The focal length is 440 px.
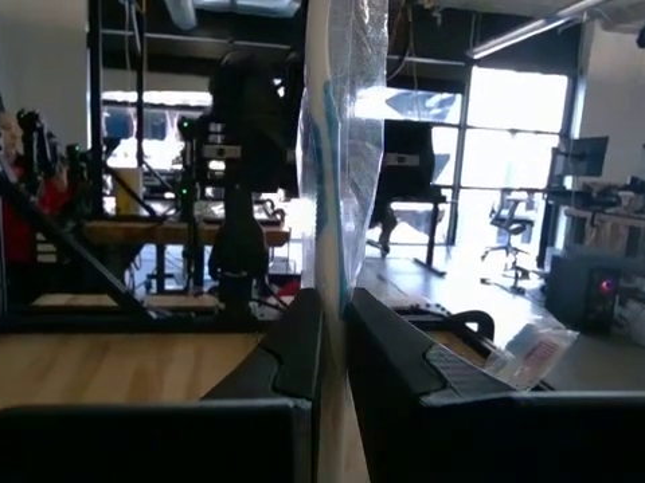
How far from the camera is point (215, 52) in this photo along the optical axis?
161.87 inches

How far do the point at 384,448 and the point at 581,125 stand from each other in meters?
5.234

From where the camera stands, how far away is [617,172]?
3914 mm

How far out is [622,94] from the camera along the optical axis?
13.823 ft

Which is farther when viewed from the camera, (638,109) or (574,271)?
(638,109)

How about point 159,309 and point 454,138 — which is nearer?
point 159,309

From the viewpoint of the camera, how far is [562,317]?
3254 millimetres

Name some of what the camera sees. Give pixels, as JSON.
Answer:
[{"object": "wrapped toothbrush", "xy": [333, 148]}]

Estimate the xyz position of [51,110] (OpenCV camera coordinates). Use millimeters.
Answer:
(-2098, -1013, 3236)

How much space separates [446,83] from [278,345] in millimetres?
4990

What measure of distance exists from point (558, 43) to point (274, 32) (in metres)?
2.931

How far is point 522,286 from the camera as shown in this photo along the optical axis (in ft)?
12.682

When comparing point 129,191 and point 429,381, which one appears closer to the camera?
point 429,381

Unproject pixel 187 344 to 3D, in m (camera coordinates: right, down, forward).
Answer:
(-0.196, 0.148, 0.622)

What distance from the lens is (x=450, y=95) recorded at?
4616 mm

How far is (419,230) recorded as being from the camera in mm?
4570

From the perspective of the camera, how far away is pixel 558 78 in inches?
182.51

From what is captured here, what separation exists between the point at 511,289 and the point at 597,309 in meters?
0.841
